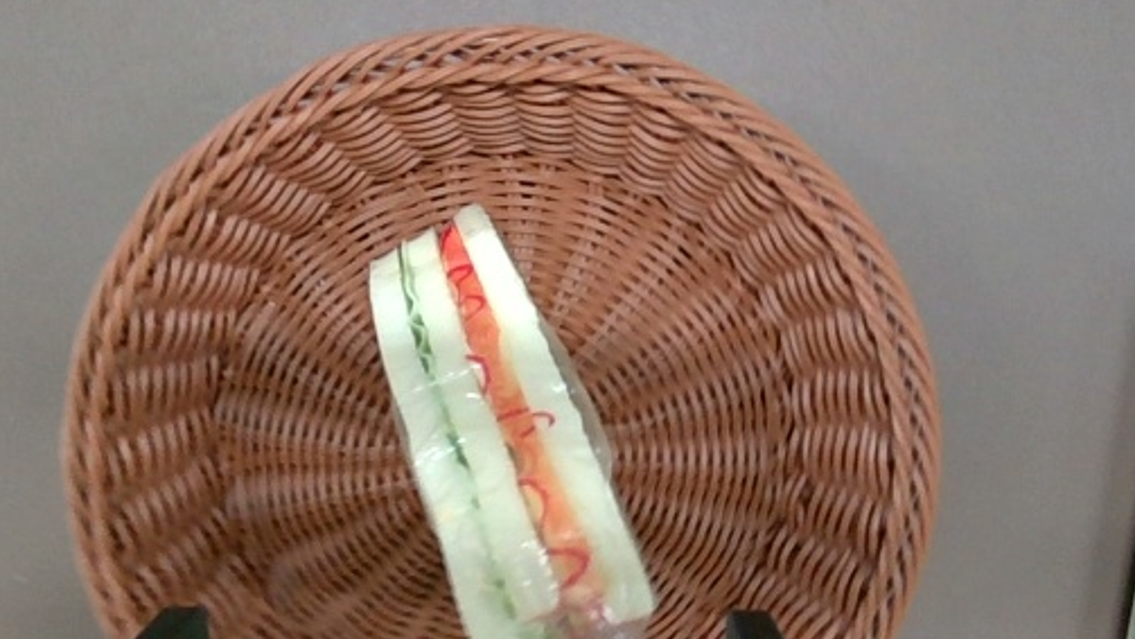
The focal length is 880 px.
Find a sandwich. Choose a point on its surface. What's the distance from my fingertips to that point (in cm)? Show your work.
Where the fingertips would meet: at (473, 624), depth ≈ 16.3 cm
Sandwich: at (499, 450), depth ≈ 24.5 cm
Ahead = object depth - fingertip depth = 24.5 - 16.3 = 8.2 cm
Right of the fingertips ≈ 0.1 cm
Down from the fingertips ≈ -2.3 cm
Distance = √(ahead² + right² + down²) = √(8.2² + 0.1² + (-2.3)²) = 8.5 cm
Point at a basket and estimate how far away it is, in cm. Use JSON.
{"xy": [238, 240], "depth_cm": 29.8}
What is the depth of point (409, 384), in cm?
26.5
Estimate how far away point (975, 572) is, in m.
0.356
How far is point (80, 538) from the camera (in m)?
0.289
